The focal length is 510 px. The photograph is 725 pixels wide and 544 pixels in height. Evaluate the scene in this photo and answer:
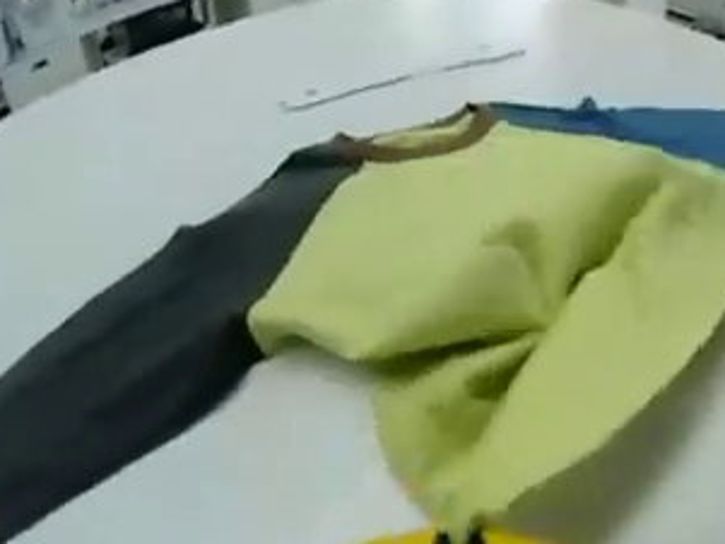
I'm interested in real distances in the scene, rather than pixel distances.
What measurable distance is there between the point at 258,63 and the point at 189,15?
9.206 ft

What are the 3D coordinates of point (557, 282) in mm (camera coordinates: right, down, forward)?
(79, 4, 196)

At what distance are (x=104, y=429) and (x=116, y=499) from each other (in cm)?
3.8

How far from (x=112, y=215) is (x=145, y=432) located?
0.22 m

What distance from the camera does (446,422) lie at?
0.591ft

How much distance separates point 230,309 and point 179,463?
3.39 inches

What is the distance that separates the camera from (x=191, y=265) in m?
0.29

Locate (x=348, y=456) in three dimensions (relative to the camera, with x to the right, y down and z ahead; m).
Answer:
(-0.007, 0.072, 0.191)

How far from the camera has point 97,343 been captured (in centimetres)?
25.9

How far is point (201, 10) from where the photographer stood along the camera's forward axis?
9.435ft

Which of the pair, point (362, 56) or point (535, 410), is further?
point (362, 56)

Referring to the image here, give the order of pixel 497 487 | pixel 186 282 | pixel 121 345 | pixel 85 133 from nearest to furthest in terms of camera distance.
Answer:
pixel 497 487 < pixel 121 345 < pixel 186 282 < pixel 85 133

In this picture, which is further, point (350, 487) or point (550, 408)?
point (350, 487)

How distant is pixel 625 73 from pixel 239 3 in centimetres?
225.8

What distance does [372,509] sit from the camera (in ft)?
0.56

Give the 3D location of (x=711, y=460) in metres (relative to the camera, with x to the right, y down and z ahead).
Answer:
(0.137, 0.075, 0.157)

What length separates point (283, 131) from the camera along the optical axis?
0.43m

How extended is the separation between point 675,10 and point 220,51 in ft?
17.24

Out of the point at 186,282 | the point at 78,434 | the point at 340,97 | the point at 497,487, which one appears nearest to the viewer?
the point at 497,487

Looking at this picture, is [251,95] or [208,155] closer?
[208,155]

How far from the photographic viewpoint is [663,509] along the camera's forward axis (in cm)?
14.8

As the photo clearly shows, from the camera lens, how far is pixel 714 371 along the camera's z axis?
187 mm

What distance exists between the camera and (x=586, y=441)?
0.452 feet
